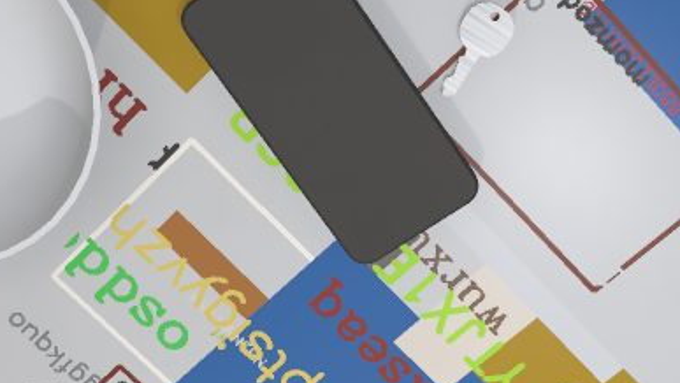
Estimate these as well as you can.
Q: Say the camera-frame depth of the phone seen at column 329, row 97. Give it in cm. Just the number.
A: 33.1
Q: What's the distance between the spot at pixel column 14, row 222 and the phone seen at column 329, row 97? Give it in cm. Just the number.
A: 15.4
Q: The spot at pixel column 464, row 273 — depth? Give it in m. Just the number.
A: 0.360
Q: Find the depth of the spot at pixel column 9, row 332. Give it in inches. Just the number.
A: 15.1
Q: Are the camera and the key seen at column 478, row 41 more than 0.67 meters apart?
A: No
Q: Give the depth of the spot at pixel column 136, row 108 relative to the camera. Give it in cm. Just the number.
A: 34.6
